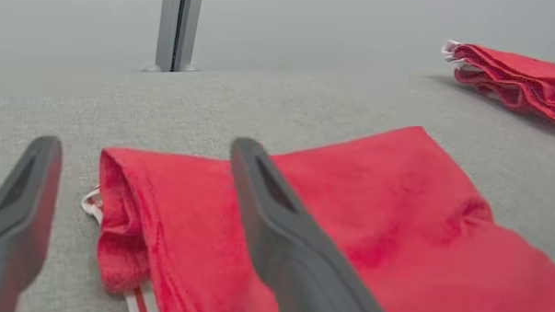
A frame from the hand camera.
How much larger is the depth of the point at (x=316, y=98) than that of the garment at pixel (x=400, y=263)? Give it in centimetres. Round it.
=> 22 cm
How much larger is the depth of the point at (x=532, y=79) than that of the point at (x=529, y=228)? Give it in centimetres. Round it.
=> 16 cm
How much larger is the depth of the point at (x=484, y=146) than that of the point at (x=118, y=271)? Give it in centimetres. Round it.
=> 23 cm
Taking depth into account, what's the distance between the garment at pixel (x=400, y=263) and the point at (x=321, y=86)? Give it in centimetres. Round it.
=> 28 cm
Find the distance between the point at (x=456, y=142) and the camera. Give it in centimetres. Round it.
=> 42 cm
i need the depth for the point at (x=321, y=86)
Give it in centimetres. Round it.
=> 47 cm
